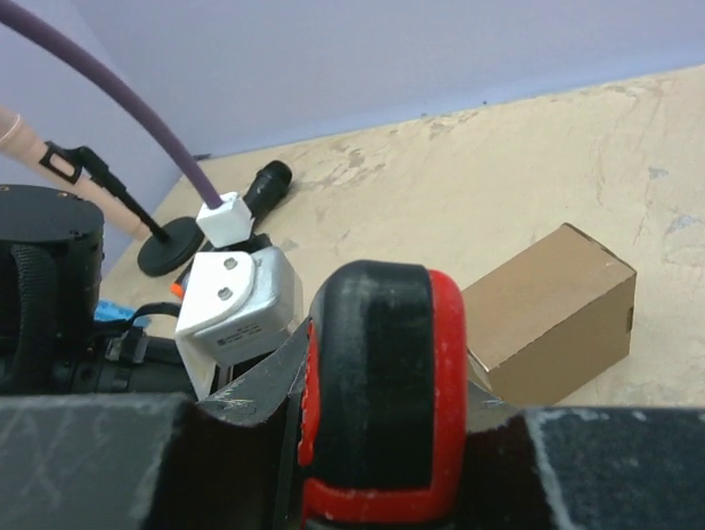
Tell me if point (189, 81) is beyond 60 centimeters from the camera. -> Yes
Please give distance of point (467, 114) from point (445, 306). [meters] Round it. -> 0.61 meters
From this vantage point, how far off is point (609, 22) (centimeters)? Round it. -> 52 centimeters
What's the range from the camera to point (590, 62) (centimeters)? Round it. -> 56 centimeters
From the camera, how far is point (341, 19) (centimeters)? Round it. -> 62 centimeters
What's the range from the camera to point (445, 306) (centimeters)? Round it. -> 6 centimeters
